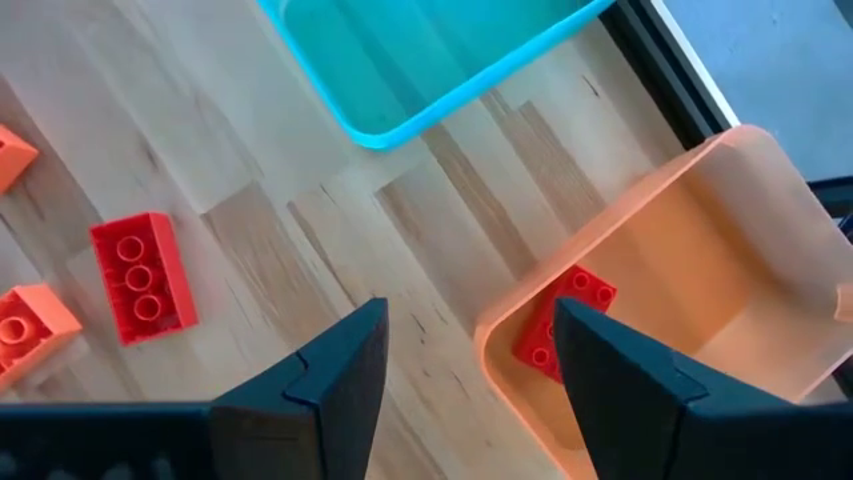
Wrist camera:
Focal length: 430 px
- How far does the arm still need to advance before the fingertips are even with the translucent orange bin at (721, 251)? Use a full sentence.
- Along the gripper's pointing direction, the translucent orange bin at (721, 251) lies ahead of the fingertips by 6.5 inches.
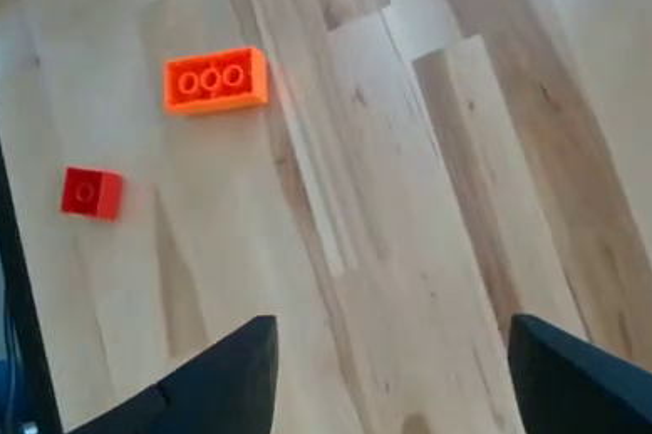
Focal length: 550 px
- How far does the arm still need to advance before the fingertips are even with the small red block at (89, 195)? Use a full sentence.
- Along the gripper's pointing direction, the small red block at (89, 195) lies ahead of the fingertips by 10.2 inches.
